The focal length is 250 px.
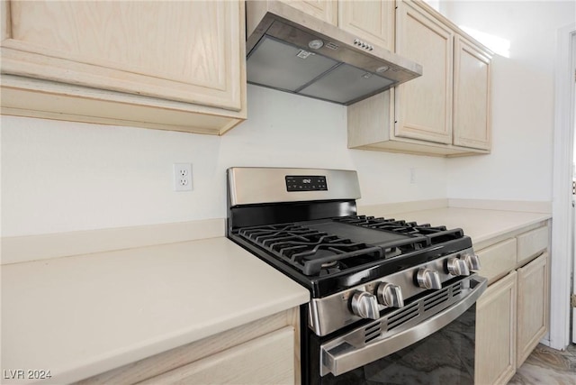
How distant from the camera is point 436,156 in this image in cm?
207

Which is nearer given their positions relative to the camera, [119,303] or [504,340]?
[119,303]

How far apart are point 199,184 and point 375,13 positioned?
43.8 inches

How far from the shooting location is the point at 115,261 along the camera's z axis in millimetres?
773

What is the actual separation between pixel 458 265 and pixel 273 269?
24.0 inches

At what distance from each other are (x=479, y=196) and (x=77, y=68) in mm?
2484

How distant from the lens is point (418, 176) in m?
1.93

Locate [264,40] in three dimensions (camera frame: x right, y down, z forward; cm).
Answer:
(-8, -51, 85)

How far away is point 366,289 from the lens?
0.61 metres

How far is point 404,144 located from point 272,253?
1.14 meters

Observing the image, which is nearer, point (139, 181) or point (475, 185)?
point (139, 181)

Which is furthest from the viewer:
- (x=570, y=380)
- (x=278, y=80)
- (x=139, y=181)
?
(x=570, y=380)

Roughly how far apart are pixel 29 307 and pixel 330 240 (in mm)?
741

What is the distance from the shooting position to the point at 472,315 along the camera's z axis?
931mm

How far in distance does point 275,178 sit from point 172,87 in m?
0.56

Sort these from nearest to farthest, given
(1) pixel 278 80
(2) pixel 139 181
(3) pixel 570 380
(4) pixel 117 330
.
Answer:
(4) pixel 117 330
(2) pixel 139 181
(1) pixel 278 80
(3) pixel 570 380

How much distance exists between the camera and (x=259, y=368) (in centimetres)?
51

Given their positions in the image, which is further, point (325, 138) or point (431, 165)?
point (431, 165)

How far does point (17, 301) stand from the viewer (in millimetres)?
527

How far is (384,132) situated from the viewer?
1.30 m

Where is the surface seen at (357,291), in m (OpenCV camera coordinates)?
(0.16, 0.23, 0.58)

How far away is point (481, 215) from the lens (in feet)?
5.46

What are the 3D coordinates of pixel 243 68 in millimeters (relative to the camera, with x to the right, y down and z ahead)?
(-147, -410, 831)
